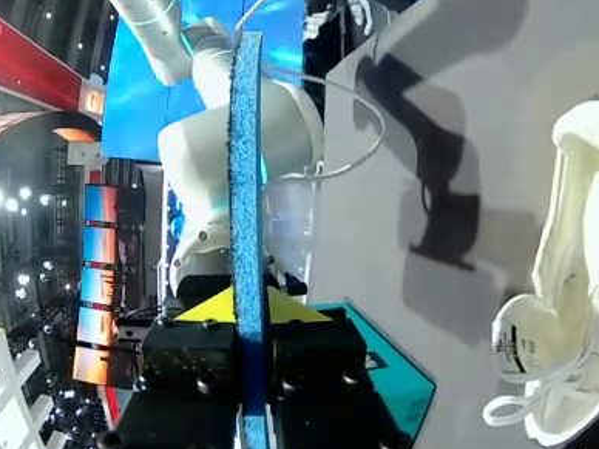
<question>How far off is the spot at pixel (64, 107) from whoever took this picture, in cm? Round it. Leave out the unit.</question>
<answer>467</answer>
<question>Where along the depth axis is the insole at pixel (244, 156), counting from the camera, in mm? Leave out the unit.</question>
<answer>81</answer>
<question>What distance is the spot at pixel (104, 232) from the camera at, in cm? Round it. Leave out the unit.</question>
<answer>578</answer>
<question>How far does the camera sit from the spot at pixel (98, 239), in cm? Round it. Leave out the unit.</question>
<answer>576</answer>
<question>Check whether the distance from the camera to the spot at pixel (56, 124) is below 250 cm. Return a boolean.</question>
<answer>False</answer>
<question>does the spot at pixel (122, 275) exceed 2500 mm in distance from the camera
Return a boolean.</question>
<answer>True</answer>
